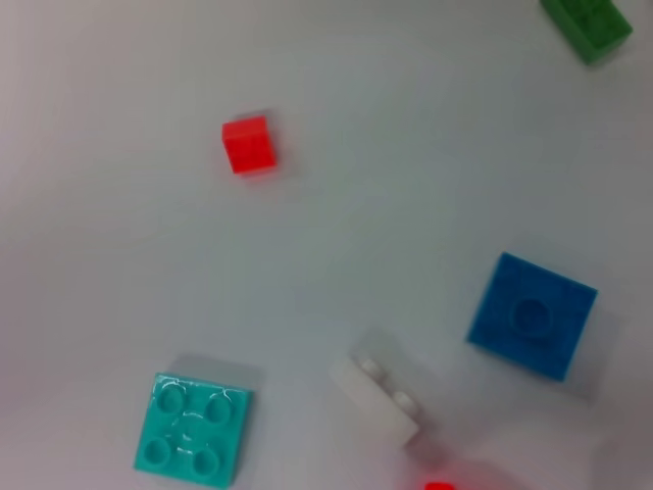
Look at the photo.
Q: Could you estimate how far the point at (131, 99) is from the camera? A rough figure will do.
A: approximately 9 inches
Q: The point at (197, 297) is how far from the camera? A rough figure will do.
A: approximately 8 inches
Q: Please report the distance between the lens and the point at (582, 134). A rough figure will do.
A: approximately 9 inches
